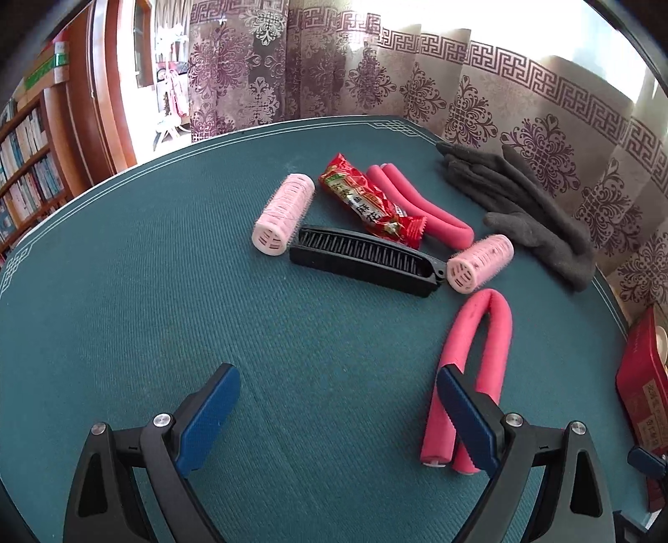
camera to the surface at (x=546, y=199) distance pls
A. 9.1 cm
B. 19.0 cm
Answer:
B. 19.0 cm
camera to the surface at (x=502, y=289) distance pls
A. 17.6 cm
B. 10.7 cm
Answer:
A. 17.6 cm
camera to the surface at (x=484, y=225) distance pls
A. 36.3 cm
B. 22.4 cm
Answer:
B. 22.4 cm
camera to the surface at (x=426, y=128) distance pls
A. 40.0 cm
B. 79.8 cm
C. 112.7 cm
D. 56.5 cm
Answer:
A. 40.0 cm
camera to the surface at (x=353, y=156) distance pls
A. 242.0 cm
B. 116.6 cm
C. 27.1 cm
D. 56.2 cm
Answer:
C. 27.1 cm
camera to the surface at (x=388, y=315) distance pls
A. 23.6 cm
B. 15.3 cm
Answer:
B. 15.3 cm
